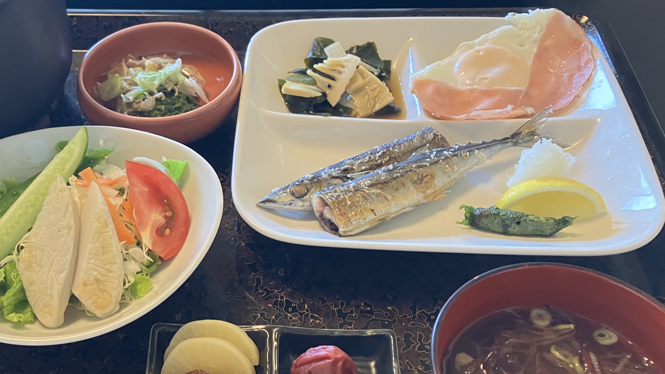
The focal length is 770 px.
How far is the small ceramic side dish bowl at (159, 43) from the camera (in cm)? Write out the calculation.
Opposite edges: (77, 81), (242, 80)
Real size ~ 11.7 cm
Apparent size = sqrt((242 - 77)**2 + (81 - 80)**2) = 165 px
Distance = focal length * real size / apparent size = 770 * 11.7 / 165 = 54.6 cm
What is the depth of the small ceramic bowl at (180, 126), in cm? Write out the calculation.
Opposite edges: (78, 81), (241, 81)
Real size ~ 11.7 cm
Apparent size = 241 - 78 = 163 px
Distance = focal length * real size / apparent size = 770 * 11.7 / 163 = 55.3 cm
